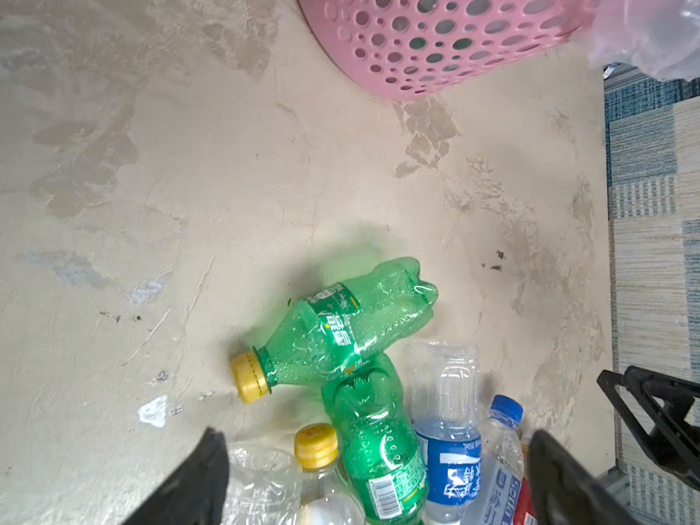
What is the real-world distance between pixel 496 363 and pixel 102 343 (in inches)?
15.65

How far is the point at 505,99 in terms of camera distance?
1.586ft

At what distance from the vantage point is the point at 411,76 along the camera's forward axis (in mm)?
302

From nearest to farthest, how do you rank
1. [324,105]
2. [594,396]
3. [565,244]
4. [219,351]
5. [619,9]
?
1. [619,9]
2. [219,351]
3. [324,105]
4. [565,244]
5. [594,396]

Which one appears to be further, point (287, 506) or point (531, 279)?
point (531, 279)

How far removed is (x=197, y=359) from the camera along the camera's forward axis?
0.858ft

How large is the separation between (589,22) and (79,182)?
0.309 meters

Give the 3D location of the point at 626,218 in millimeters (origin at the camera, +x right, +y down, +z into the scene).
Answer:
(551, -82, 691)

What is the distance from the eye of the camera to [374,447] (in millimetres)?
276

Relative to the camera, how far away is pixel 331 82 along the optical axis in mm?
326

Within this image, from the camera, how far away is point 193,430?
260 millimetres

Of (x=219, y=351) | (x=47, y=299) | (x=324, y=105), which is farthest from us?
(x=324, y=105)

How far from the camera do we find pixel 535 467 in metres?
0.091

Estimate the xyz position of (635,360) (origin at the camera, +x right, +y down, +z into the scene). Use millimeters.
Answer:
(536, 172, 666)

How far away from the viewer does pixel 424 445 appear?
0.321m

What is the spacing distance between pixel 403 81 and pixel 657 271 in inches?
25.28

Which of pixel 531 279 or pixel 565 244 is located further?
pixel 565 244

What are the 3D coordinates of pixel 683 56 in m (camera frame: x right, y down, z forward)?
(0.177, -0.102, 0.177)

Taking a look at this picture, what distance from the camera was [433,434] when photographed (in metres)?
0.321

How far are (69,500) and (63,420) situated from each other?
41 mm

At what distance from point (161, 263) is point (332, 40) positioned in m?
0.213

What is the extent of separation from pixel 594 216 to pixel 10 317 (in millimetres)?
758

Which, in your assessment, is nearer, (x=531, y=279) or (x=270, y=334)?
(x=270, y=334)
